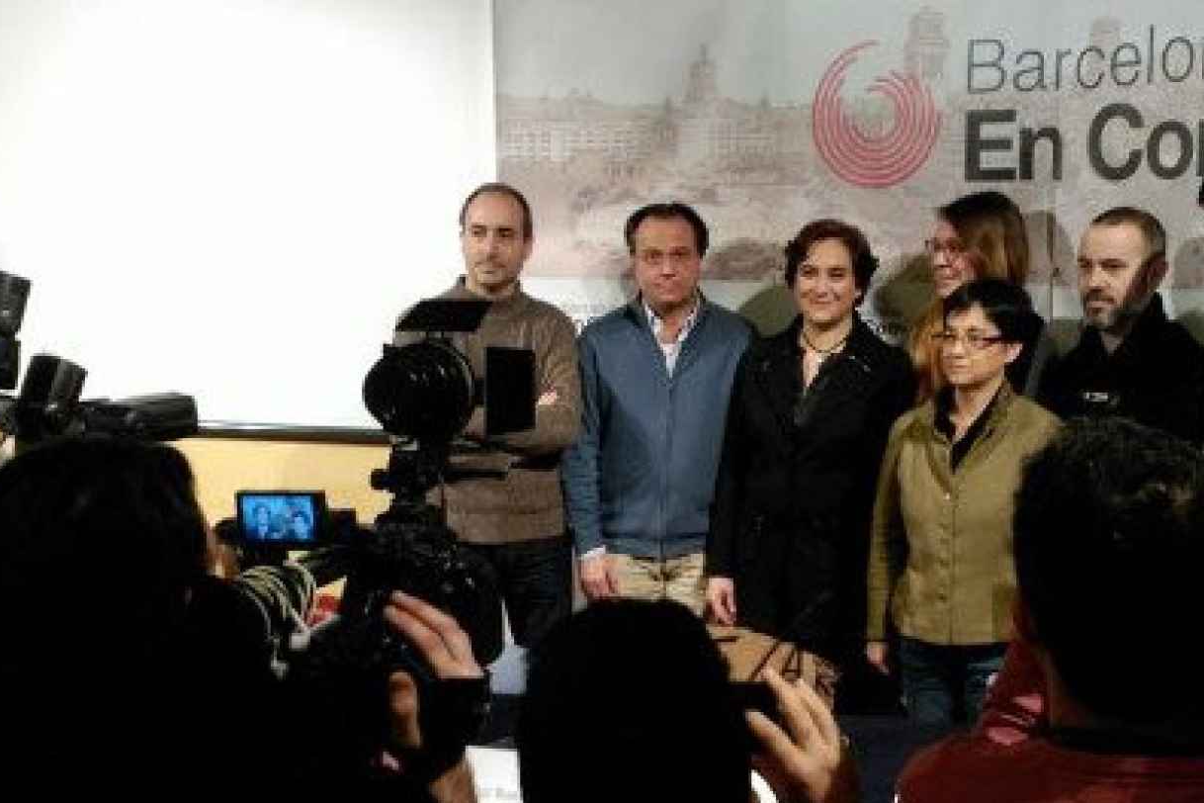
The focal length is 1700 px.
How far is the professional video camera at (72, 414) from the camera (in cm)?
262.9
